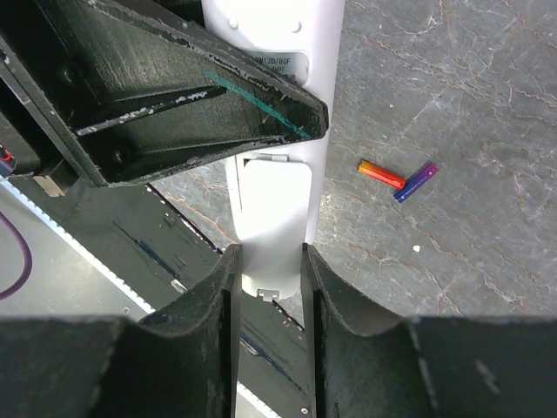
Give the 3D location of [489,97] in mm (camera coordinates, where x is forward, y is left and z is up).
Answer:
(275, -174, 92)

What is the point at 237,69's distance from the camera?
0.330 feet

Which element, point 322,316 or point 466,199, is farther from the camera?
point 466,199

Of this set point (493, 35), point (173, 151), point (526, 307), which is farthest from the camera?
point (526, 307)

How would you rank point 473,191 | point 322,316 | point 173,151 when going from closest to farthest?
point 322,316, point 173,151, point 473,191

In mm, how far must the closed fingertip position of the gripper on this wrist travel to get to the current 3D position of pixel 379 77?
206

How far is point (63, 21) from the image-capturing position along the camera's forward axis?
3.79 inches

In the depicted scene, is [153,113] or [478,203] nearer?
[153,113]

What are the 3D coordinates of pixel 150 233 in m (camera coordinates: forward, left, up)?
(0.369, 0.138, -0.026)

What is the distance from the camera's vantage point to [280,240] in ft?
0.476

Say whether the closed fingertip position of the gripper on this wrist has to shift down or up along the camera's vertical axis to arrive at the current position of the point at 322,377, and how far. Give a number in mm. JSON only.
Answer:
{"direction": "down", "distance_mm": 21}

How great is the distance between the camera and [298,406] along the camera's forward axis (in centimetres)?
41.2

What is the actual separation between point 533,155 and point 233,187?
277mm

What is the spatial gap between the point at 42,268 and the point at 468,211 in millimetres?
477

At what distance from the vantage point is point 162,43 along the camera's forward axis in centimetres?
9.8

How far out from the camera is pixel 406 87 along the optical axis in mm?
283

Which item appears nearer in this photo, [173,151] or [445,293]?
[173,151]

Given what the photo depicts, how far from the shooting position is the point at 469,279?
329mm

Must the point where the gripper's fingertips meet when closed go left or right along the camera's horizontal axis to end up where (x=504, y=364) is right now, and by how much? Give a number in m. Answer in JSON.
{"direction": "right", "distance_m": 0.024}

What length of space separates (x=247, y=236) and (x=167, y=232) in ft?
0.801

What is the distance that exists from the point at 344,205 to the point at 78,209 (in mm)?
287

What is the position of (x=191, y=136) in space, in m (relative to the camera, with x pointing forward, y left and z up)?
(0.121, 0.031, 0.026)

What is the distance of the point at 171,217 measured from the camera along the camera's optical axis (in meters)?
0.359

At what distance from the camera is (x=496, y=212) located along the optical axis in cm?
30.4

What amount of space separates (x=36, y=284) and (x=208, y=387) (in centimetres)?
46.2

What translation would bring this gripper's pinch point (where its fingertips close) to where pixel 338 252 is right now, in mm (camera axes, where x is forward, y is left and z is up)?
(192, -64, -25)

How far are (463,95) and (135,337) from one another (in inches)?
12.33
